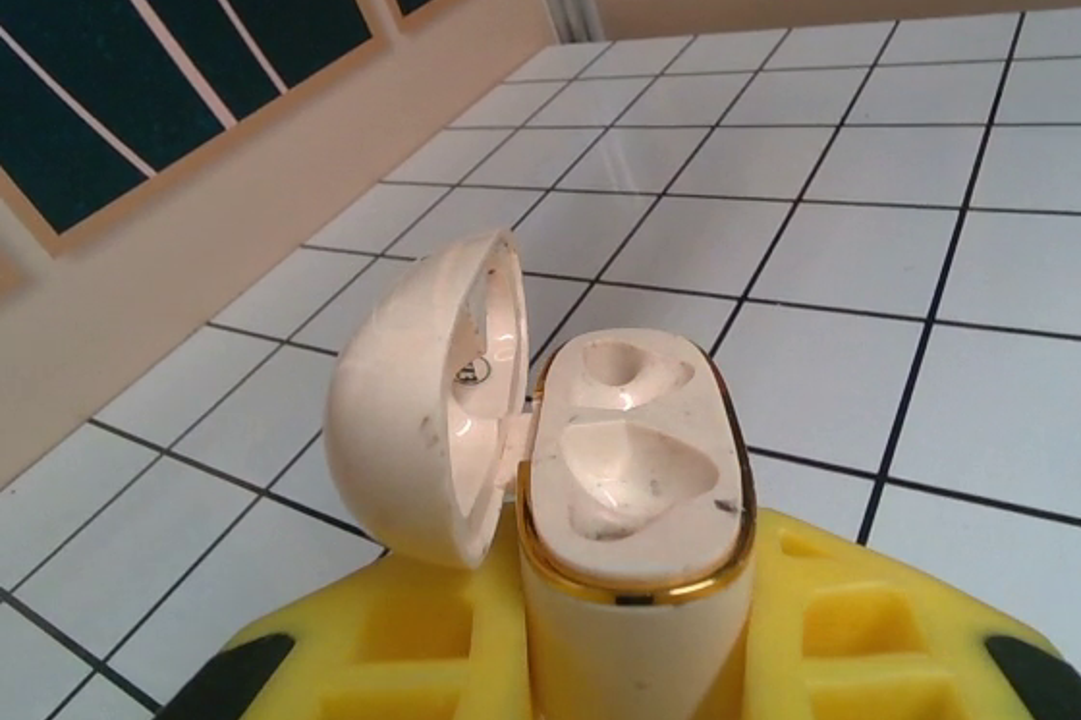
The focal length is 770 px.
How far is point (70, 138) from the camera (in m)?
0.492
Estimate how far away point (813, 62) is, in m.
0.656
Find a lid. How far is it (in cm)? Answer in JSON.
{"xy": [437, 398], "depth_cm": 6.0}
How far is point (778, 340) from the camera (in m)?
0.397
